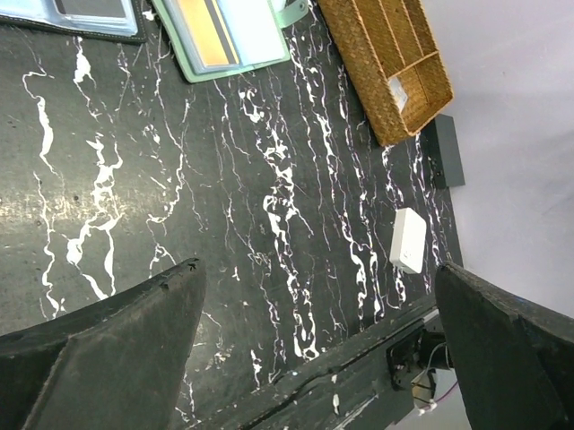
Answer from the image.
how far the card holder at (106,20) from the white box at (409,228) 51.9 centimetres
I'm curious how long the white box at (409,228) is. 11.0 centimetres
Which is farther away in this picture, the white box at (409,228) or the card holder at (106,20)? the white box
